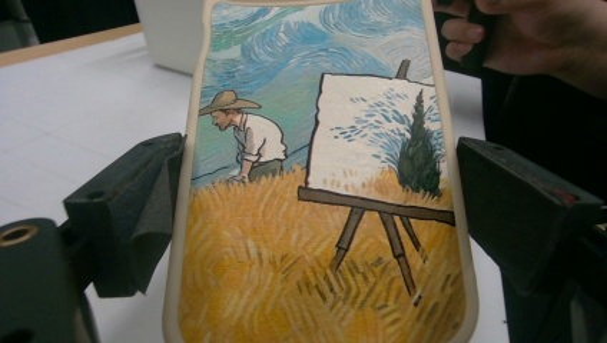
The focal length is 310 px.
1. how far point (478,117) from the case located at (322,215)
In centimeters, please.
32.2cm
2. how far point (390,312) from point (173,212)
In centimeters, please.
6.1cm
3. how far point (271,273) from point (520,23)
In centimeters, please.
31.3cm
